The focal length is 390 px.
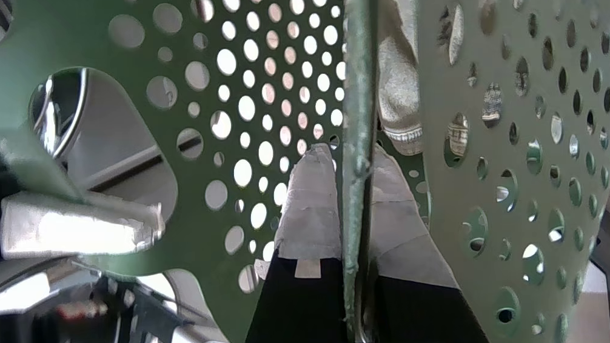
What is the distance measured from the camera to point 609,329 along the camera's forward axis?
0.414 m

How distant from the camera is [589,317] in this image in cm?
41.7

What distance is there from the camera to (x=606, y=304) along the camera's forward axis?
40.1 cm

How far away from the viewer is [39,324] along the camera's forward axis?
1.858 ft

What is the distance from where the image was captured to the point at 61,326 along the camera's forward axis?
0.575m

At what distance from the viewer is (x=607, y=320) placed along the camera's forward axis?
41.0 cm

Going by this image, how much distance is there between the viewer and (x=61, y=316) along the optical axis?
0.583m

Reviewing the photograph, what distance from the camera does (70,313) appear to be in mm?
592
